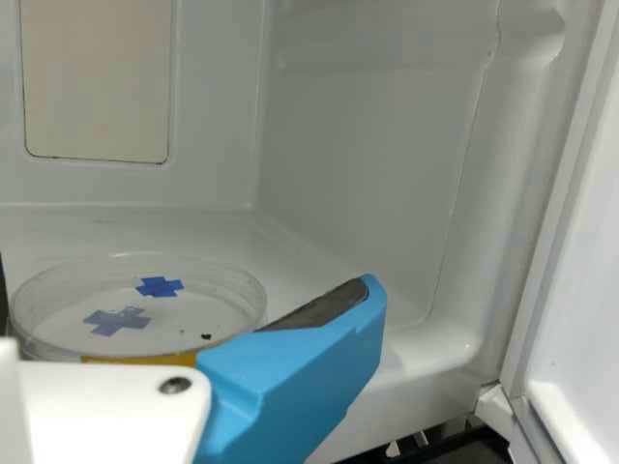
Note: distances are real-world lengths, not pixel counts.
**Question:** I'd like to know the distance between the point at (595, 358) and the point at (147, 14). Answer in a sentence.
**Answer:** The estimated distance from the point at (147, 14) to the point at (595, 358) is 369 mm.

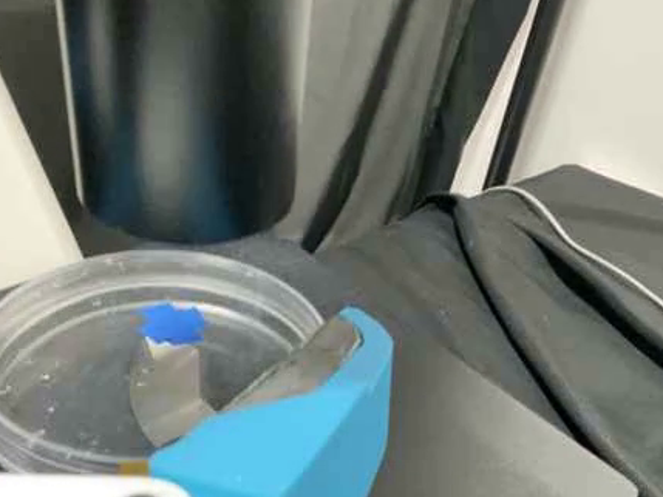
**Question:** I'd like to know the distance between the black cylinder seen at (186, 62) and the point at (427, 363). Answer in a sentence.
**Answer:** The estimated distance from the point at (427, 363) to the black cylinder seen at (186, 62) is 152 mm.

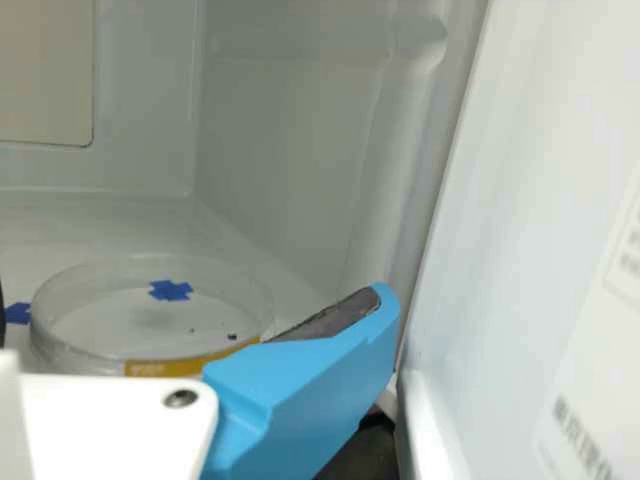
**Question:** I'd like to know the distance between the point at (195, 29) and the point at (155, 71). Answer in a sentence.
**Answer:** The estimated distance from the point at (155, 71) to the point at (195, 29) is 50 mm.

